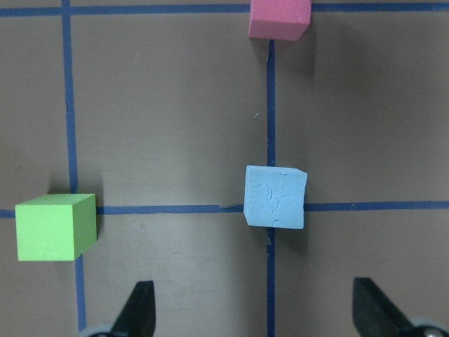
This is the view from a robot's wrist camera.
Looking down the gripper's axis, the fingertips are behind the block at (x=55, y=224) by eighteen centimetres.
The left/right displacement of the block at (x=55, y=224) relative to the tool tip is nineteen centimetres left.
